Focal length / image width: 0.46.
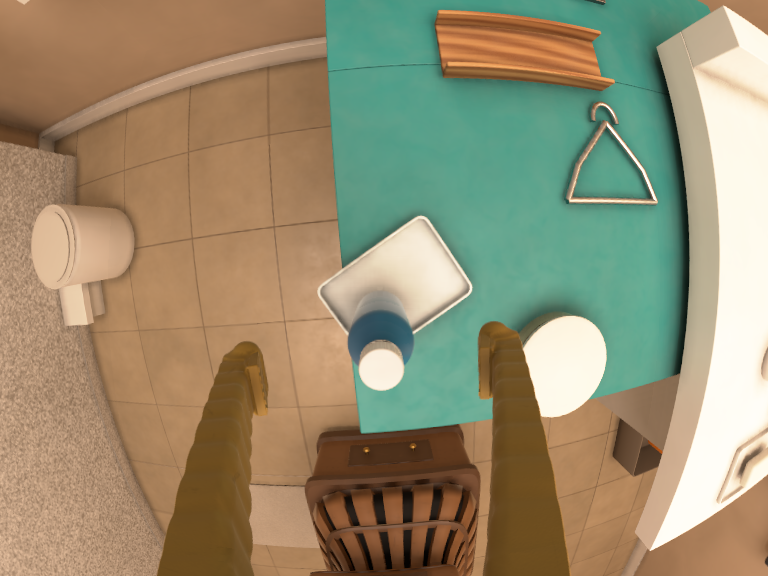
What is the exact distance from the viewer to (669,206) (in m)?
0.369

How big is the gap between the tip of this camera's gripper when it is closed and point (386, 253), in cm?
16.6

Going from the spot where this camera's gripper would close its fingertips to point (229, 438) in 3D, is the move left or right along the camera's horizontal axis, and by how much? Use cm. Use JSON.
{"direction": "left", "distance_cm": 4.8}

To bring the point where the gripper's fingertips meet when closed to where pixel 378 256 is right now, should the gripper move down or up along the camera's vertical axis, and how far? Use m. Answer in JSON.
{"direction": "up", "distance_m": 0.082}

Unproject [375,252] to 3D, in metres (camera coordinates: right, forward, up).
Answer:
(-0.009, 0.370, 0.038)

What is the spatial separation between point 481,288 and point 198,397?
123.6cm

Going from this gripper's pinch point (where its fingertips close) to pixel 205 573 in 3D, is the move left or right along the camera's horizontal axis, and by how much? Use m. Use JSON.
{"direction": "left", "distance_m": 0.029}

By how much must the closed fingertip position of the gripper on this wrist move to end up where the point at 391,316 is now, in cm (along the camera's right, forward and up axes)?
(1.4, 3.0, 2.8)

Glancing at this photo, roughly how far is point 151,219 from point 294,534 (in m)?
1.454

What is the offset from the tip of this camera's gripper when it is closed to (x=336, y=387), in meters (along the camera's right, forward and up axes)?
(-0.157, 0.960, -0.299)

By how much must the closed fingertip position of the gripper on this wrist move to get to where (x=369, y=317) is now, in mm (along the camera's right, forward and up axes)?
(-2, 29, 27)

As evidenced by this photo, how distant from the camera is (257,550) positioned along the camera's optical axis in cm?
130.5

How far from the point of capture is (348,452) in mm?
1040

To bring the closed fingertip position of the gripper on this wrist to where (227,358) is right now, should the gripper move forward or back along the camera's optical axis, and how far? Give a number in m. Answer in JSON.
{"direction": "back", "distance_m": 0.026}

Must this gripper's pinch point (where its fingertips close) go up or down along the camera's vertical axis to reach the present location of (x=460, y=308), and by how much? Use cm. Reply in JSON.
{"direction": "up", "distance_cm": 2.6}

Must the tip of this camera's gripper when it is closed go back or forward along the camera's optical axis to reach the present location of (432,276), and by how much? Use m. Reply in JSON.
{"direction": "forward", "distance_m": 0.146}

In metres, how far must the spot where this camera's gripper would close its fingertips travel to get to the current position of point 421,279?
0.165

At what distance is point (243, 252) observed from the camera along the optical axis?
3.685 feet

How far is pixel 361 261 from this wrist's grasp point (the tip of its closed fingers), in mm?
163

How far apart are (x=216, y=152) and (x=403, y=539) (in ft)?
4.389
